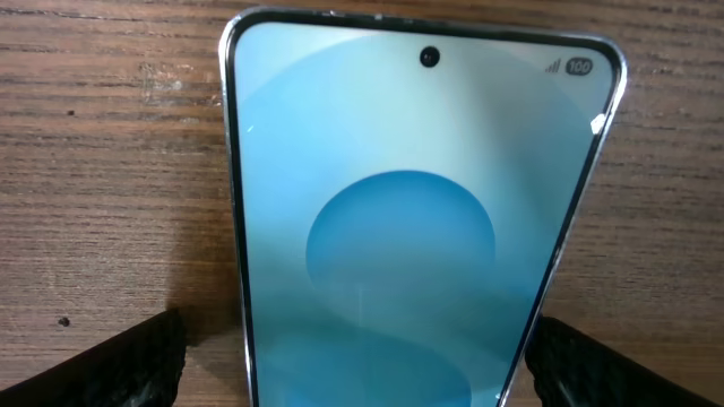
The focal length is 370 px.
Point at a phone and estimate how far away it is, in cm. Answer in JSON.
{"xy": [419, 128], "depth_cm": 6.8}
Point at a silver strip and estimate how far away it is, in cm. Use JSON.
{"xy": [481, 28], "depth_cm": 6.3}
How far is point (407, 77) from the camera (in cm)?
6.4
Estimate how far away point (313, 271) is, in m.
0.081
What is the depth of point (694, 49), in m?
0.073
